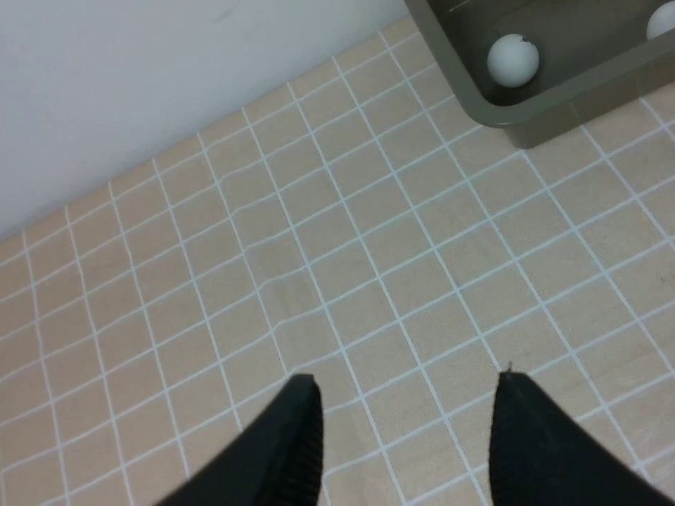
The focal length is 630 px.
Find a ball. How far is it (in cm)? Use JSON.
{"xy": [512, 60], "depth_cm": 48.7}
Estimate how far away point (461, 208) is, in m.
0.490
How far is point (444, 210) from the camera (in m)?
0.494
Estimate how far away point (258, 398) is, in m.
0.474
